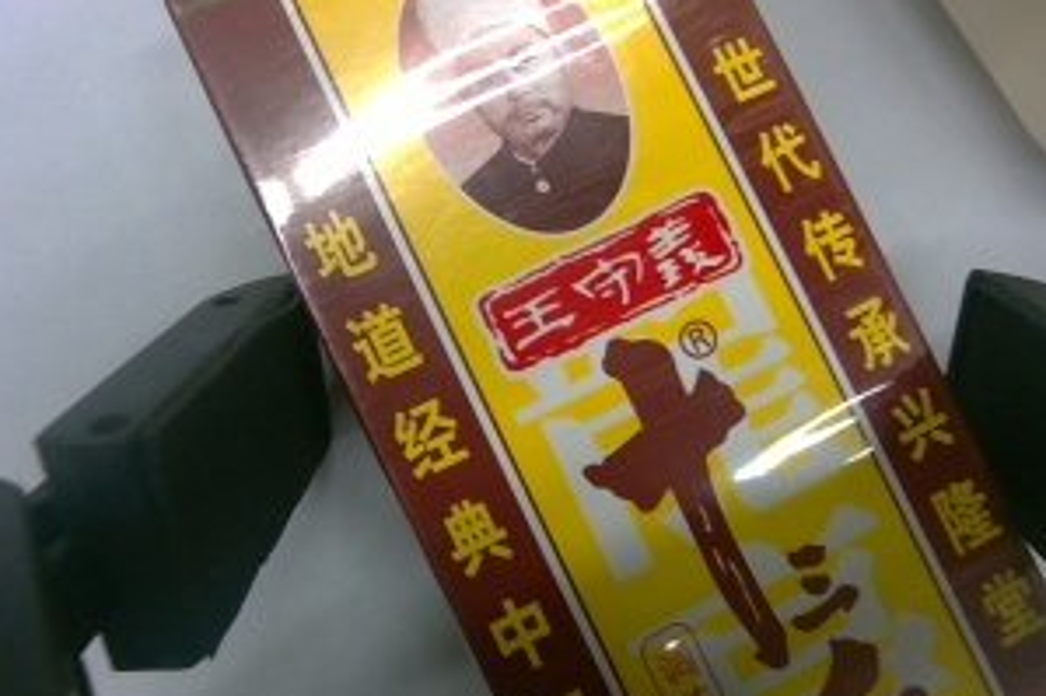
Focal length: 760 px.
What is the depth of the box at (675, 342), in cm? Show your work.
Physical span: about 5.7 cm
Endpoints: (392, 483), (872, 245)
Span in the image = sqrt((872 - 392)^2 + (483 - 245)^2) = 536 px
Distance = focal length * physical span / span in the image = 760 * 5.7 / 536 = 8.1 cm
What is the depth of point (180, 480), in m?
0.062
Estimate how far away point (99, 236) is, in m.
0.098
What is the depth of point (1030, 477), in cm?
8.2
